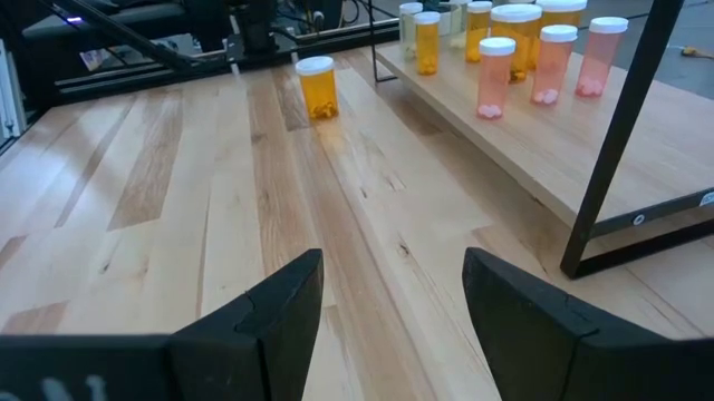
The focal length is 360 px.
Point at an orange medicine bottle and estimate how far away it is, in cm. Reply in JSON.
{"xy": [315, 87], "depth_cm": 43.4}
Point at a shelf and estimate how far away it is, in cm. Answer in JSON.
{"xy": [524, 150], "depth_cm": 26.9}
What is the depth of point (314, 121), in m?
0.450
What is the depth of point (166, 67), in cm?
63.7
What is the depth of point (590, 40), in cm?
30.9
